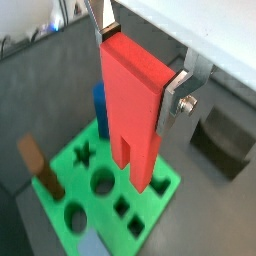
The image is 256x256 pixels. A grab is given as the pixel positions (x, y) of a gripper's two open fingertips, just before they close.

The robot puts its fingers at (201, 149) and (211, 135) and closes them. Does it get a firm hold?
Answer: Yes

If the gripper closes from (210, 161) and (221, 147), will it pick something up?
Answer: Yes

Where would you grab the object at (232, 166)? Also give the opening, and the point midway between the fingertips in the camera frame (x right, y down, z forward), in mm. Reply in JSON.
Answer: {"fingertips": [[188, 134], [218, 139]], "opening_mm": 73, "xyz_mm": [196, 15, 388]}

